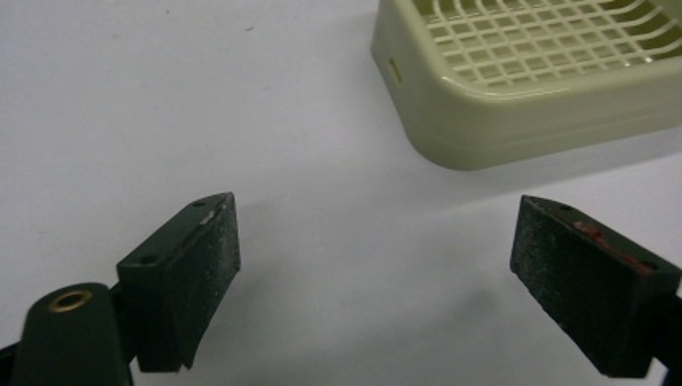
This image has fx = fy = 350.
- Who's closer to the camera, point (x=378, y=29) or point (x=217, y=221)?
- point (x=217, y=221)
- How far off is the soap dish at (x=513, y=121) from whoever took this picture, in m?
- 0.110m
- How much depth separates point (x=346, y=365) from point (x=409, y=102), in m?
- 0.031m
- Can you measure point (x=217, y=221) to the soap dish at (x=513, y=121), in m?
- 0.093m
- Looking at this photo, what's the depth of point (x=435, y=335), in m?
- 0.101m
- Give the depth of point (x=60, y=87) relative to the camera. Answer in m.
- 0.147m
